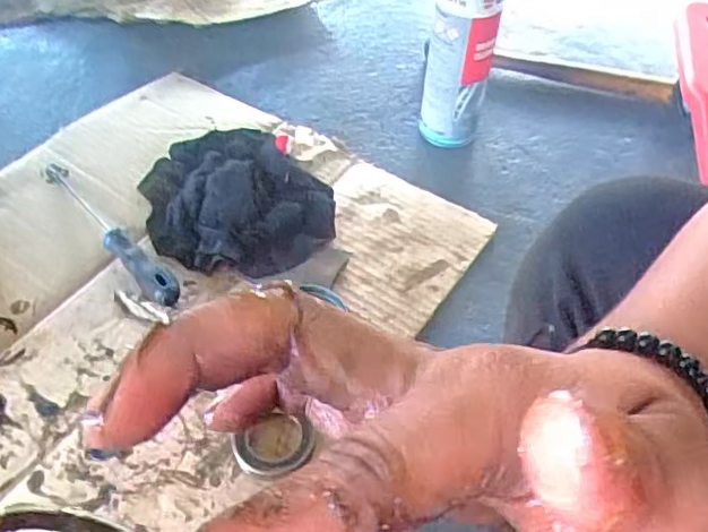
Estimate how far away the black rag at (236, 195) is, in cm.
67.0
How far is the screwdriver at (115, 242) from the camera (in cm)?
63.5
